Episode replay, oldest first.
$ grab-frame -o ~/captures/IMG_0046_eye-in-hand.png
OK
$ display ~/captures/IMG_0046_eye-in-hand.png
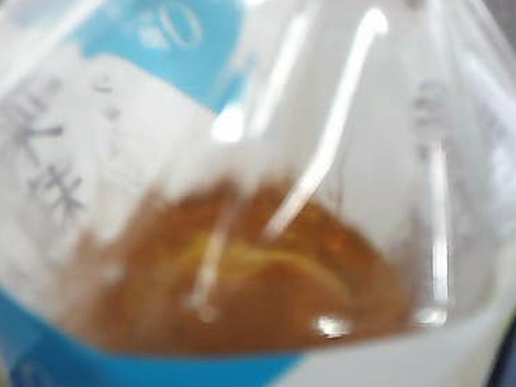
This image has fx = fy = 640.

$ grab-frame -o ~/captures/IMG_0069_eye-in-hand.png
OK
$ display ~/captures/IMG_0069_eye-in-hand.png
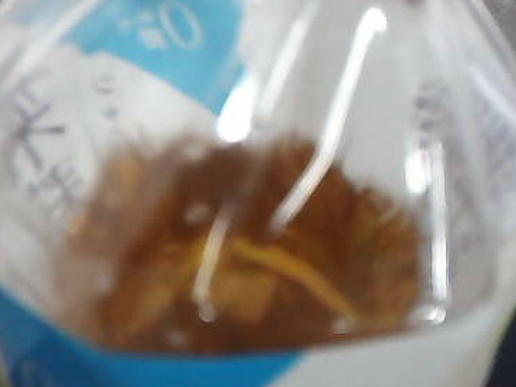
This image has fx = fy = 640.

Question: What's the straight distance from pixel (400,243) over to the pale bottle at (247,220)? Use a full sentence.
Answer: The distance separating pixel (400,243) and the pale bottle at (247,220) is roughly 6.9 cm.

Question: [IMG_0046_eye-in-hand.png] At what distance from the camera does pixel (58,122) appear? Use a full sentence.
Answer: Seen from the camera, pixel (58,122) lies at a depth of 29.9 cm.

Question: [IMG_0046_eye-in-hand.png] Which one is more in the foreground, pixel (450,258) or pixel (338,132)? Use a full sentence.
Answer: In the comparison between pixel (450,258) and pixel (338,132), the closer to the camera is pixel (450,258).

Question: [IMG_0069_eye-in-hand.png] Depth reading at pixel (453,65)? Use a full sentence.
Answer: Judging by eye, pixel (453,65) is 38.4 cm from the camera.

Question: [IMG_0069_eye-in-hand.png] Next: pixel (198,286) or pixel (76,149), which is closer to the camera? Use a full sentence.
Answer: In the depth comparison of pixel (198,286) and pixel (76,149), the closer one is pixel (198,286).

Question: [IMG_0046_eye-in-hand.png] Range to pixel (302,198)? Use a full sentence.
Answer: The distance between the lens and pixel (302,198) is 29.0 cm.

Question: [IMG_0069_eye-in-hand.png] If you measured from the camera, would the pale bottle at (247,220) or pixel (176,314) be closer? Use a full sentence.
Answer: From the camera's viewpoint, the closer of the pale bottle at (247,220) and pixel (176,314) is pixel (176,314).

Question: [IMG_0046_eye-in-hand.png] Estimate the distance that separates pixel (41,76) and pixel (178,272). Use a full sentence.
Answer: The distance of pixel (41,76) from pixel (178,272) is about 16.8 cm.

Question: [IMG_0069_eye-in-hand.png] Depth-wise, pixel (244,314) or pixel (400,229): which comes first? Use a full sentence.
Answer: Pixel (244,314) and pixel (400,229) differ in depth, and the closer of them is pixel (244,314).

